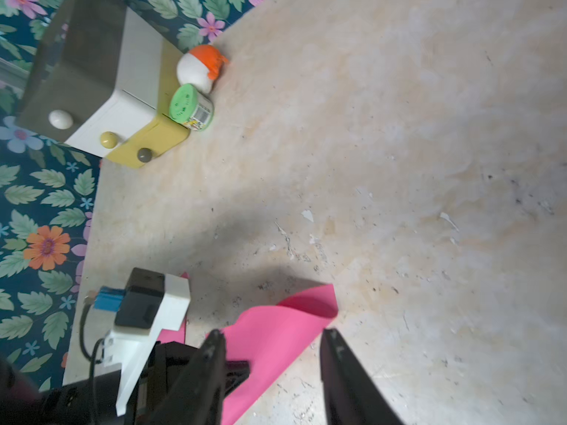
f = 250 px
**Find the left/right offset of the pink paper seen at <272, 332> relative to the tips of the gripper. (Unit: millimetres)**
6 mm right

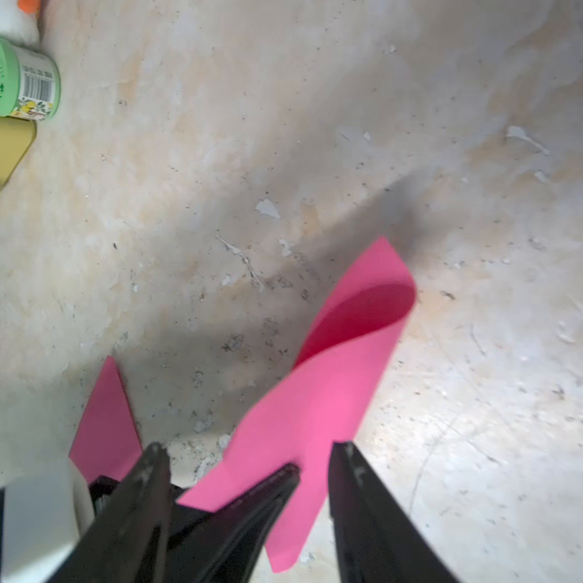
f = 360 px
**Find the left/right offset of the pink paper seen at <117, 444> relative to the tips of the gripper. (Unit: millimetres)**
127 mm left

